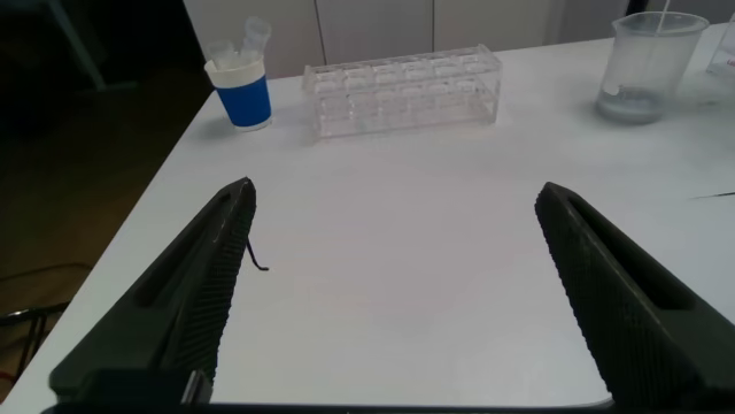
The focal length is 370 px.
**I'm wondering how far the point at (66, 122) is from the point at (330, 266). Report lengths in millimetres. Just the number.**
3165

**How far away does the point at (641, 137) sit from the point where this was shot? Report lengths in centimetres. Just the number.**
41.4

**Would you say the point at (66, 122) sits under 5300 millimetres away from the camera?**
Yes

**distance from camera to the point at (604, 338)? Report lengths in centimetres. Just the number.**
8.3

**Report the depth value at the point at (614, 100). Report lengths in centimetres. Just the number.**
43.0

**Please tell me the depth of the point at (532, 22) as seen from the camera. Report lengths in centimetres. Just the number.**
106.4

